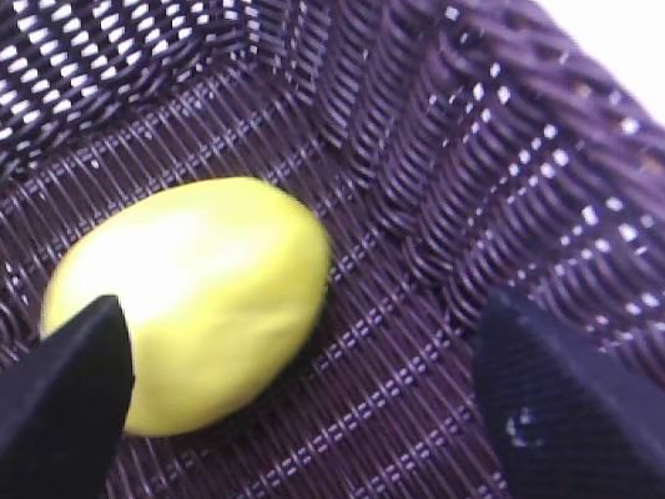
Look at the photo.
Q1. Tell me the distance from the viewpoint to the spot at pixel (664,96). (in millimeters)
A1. It's 236 millimeters away.

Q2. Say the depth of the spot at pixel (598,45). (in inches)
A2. Somewhere near 9.6 inches.

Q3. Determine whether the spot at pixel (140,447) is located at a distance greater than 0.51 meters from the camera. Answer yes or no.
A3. no

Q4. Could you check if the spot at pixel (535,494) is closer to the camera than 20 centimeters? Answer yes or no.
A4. yes

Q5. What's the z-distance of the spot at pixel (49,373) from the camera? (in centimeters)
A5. I'd estimate 8.7 centimeters.

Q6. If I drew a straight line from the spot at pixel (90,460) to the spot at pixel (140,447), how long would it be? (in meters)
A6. Somewhere around 0.115 meters.

